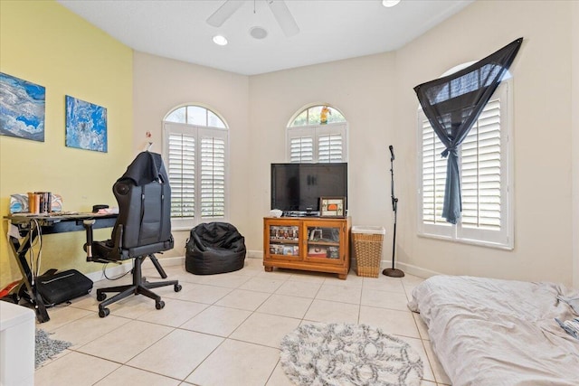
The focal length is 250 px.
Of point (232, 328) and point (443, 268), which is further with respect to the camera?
point (443, 268)

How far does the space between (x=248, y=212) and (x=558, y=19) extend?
3919 millimetres

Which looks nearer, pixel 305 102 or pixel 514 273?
pixel 514 273

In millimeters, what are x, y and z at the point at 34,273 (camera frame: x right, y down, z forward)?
(-2398, 758, 2367)

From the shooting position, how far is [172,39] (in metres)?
3.18

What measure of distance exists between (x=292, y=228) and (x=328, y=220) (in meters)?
0.50

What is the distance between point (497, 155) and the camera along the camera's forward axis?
2.41 metres

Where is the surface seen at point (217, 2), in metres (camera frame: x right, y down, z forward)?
(-0.74, -1.95, 2.57)

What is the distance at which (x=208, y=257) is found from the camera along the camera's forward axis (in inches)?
125

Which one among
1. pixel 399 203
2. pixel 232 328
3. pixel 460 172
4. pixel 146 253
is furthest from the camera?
pixel 399 203

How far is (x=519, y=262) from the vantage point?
225 cm

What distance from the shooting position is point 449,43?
2805 millimetres

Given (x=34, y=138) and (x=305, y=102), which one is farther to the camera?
(x=305, y=102)

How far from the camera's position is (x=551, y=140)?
81.9 inches

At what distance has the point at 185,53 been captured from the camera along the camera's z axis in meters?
3.51

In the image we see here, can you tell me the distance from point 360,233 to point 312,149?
1.42 meters

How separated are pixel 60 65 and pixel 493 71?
4.35 metres

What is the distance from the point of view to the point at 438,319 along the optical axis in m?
1.65

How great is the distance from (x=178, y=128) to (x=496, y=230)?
4.02 metres

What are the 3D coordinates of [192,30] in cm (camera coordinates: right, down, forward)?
(-116, -195, 301)

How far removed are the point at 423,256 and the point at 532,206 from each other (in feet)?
3.93

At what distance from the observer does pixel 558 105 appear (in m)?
2.04

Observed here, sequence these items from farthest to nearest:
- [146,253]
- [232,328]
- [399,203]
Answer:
[399,203]
[146,253]
[232,328]
